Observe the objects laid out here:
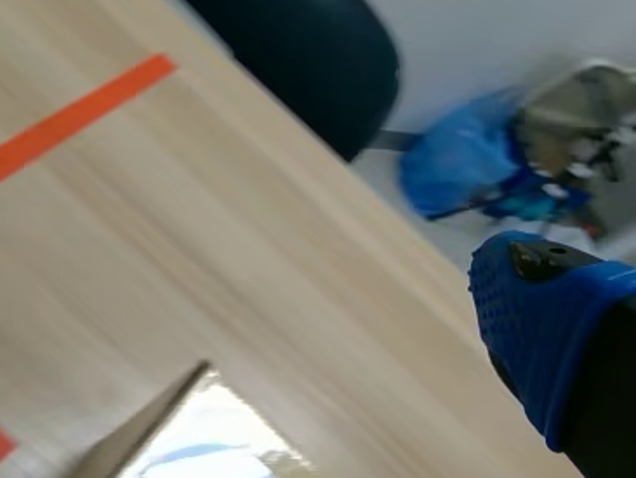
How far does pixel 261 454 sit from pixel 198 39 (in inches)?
16.24

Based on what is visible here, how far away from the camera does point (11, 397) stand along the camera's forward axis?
325mm

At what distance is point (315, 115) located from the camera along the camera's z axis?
0.633m

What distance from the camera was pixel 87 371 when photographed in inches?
14.04

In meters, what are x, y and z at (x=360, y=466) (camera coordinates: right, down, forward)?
(0.026, 0.144, 0.433)

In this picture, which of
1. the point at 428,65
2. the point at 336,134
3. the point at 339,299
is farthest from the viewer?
the point at 428,65

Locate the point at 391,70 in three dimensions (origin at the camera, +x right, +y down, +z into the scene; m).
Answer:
(0.067, -0.155, 0.630)

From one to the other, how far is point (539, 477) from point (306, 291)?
0.756ft

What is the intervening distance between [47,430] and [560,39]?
1803 mm

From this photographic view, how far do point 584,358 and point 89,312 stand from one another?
1.078ft

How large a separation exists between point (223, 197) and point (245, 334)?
0.109 meters

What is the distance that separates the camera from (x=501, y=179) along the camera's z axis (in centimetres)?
191.9

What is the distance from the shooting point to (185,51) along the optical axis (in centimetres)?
55.9

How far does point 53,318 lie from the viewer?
0.361 meters

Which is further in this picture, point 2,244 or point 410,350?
point 410,350

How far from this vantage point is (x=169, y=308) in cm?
41.0

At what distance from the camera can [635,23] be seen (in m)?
1.928

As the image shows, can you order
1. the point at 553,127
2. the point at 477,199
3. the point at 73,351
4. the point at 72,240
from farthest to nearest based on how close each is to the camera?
the point at 553,127
the point at 477,199
the point at 72,240
the point at 73,351

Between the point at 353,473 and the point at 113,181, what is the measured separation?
242 millimetres

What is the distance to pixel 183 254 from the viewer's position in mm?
439

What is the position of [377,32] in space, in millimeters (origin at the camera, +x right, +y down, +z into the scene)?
(55, -194, 641)

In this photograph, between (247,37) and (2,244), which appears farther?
(247,37)

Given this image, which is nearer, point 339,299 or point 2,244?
point 2,244
